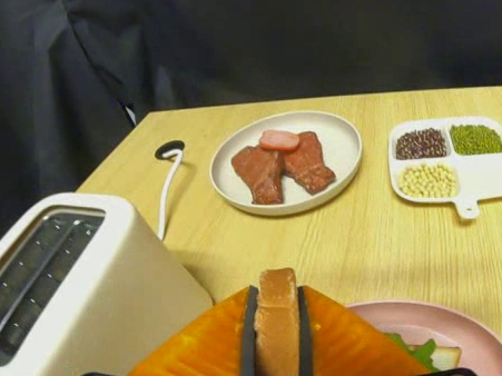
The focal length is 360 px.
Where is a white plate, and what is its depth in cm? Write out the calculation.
Pixel: (340, 137)
Edge pixels: (212, 163), (358, 163)
Apparent size = 358 - 212 = 146 px
True size ≈ 19.2 cm
Distance from the camera = focal length × true size / apparent size = 360 × 19.2 / 146 = 47.3 cm
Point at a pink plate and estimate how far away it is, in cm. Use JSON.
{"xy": [424, 320], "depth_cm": 22.4}
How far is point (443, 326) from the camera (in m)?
0.21
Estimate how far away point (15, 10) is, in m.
0.62
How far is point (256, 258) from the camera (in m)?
0.35
